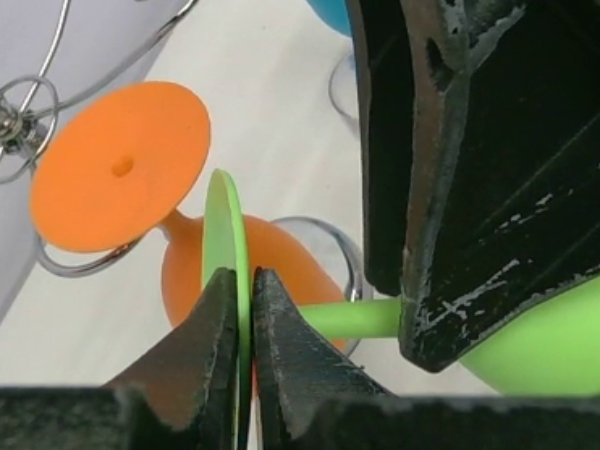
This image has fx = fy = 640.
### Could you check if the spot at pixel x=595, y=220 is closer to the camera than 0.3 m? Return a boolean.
True

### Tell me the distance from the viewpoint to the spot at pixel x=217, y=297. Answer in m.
Around 0.120 m

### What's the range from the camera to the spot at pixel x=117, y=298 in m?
Around 0.643 m

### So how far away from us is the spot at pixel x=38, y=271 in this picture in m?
Around 0.706 m

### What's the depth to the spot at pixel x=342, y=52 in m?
Around 0.636 m

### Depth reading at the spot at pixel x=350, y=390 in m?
Around 0.080 m

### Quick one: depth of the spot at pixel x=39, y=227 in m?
Around 0.221 m

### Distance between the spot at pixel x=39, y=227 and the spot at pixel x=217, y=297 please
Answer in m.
Around 0.128 m

